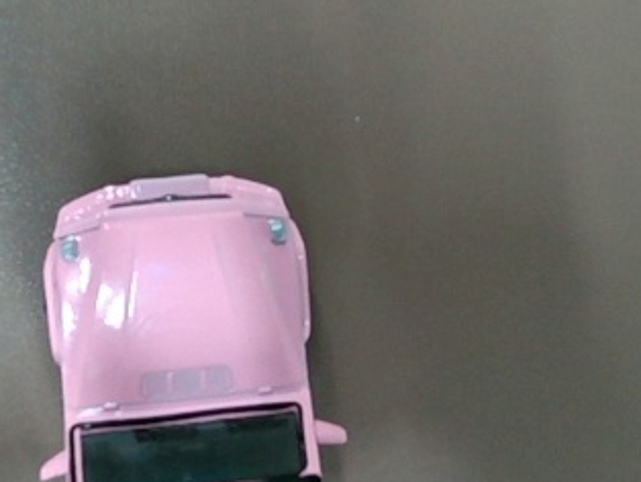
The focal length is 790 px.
pink jeep toy position in the image: x=182, y=344
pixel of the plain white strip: not in view
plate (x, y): plate not visible
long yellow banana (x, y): not in frame
